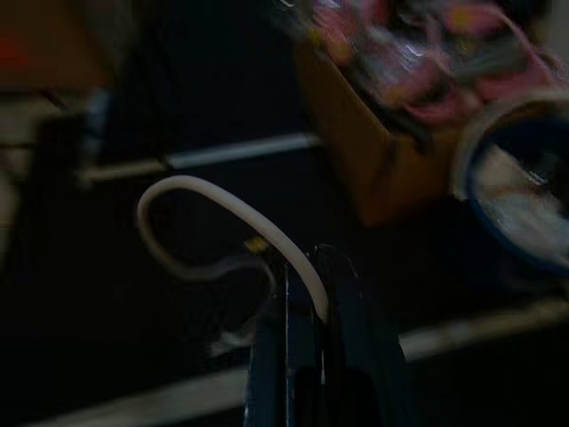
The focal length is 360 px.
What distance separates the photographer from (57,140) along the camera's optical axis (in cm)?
83.5

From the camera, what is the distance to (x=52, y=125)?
0.847 metres

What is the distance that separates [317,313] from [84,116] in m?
0.944

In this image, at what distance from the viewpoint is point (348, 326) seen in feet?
0.228

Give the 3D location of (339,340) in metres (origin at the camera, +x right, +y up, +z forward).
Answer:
(0.010, -0.025, 0.068)

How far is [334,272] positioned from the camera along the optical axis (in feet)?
0.263

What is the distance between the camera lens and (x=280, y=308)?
7.3 centimetres

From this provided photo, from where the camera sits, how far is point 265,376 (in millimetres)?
65

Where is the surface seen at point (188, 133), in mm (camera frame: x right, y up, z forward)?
(-217, 170, 815)

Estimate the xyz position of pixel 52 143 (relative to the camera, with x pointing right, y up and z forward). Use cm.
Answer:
(-53.6, 15.2, 83.2)

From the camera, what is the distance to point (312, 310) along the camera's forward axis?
0.075m

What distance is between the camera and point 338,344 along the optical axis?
2.67 inches

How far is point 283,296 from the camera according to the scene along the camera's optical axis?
2.99 inches
